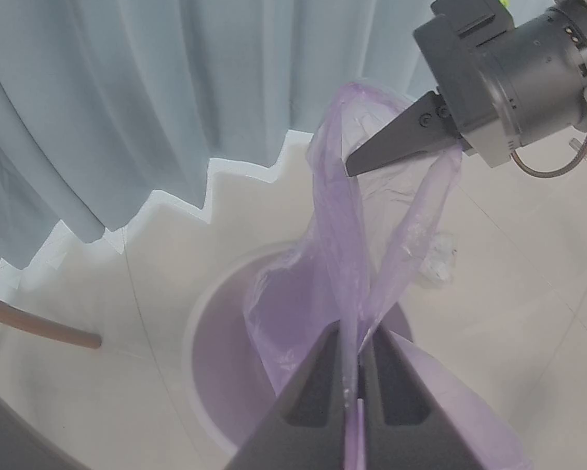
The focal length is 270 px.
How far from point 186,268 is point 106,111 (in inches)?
12.73

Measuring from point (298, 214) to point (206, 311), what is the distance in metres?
0.362

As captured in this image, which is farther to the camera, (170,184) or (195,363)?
(170,184)

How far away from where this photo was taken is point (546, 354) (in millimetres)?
412

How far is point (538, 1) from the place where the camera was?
0.473 meters

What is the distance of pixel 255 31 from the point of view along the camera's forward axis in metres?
0.345

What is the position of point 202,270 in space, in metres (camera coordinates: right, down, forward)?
(-0.181, 0.073, 0.539)

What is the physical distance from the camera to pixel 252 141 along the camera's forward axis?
0.561 m

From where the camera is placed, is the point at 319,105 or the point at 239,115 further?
the point at 319,105

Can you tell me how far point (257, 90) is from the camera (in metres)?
0.444

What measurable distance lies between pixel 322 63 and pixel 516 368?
2.499 feet

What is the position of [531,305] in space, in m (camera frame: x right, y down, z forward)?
(0.526, 0.191, 0.468)

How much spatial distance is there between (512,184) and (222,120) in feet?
2.699

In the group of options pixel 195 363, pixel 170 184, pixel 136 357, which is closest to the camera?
pixel 195 363

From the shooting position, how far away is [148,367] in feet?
1.477

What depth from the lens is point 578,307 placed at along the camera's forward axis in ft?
1.451

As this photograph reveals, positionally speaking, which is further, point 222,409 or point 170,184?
point 170,184

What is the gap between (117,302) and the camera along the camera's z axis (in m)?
0.501

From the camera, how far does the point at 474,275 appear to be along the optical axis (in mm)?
515

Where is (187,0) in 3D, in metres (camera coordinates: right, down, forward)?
(-0.188, -0.351, 0.315)

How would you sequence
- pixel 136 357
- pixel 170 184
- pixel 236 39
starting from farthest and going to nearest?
pixel 170 184 → pixel 136 357 → pixel 236 39

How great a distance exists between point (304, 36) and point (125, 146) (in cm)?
41.4

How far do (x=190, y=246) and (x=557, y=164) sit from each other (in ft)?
3.979
